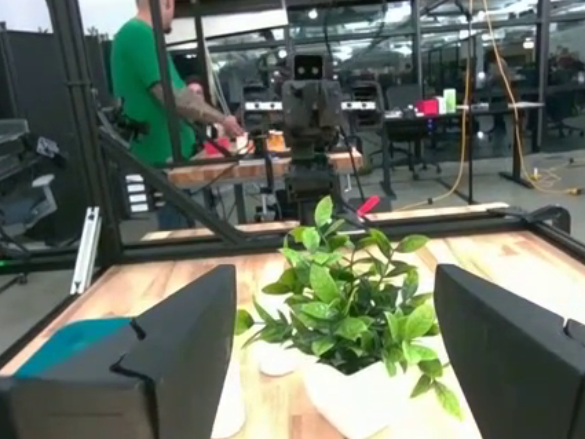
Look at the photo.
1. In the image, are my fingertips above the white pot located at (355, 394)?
Yes.
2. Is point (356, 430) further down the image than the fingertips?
Yes.
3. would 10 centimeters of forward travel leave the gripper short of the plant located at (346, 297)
Yes
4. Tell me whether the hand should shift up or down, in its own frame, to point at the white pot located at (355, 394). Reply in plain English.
For pointing at the white pot located at (355, 394), the required vertical shift in the tool frame is down.
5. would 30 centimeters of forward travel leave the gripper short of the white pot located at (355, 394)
No
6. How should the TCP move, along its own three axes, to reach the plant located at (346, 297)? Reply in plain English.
The hand-frame displacement from the fingertips to the plant located at (346, 297) is 1.9 centimeters right, 10.9 centimeters down and 17.8 centimeters forward.
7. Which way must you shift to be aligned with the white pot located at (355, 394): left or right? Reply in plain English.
Horizontally, the white pot located at (355, 394) is offset from the gripper to the right.
